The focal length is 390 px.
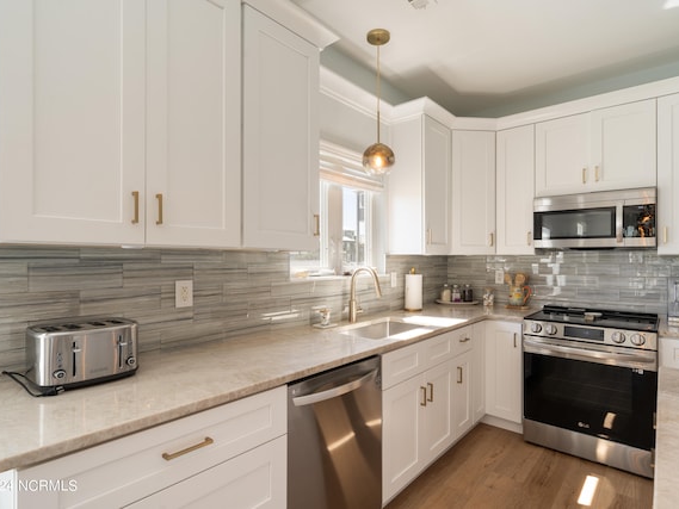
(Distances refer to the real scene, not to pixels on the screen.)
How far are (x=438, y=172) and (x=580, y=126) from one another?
1067mm

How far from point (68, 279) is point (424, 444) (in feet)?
6.40

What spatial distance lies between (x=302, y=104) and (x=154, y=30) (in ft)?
2.29

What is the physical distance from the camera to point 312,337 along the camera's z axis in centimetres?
201

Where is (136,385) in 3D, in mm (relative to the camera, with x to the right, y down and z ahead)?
(-649, 421, 1262)

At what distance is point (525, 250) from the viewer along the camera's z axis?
307 centimetres

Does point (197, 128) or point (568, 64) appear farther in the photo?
point (568, 64)

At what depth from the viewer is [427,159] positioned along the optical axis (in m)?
2.90

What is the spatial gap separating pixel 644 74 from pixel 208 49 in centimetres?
318

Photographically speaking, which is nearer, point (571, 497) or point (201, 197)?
point (201, 197)

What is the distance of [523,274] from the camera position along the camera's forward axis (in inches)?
129

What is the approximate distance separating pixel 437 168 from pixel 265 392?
2.28 m

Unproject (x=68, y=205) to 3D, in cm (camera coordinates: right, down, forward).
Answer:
(-80, -14, 117)

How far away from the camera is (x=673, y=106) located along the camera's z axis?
2.45 meters

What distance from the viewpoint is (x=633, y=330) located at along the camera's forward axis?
229 centimetres

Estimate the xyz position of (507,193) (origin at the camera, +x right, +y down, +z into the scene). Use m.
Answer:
(1.40, -0.50, 3.15)

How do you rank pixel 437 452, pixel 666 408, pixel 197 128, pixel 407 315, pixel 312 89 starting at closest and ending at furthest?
1. pixel 666 408
2. pixel 197 128
3. pixel 312 89
4. pixel 437 452
5. pixel 407 315

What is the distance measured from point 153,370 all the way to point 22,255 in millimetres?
586

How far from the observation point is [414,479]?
2.26m

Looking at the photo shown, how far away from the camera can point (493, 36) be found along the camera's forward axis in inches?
94.9

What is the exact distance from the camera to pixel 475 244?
320cm

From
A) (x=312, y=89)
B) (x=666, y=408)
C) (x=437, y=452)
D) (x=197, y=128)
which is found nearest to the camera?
(x=666, y=408)

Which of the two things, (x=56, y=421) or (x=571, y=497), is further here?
(x=571, y=497)
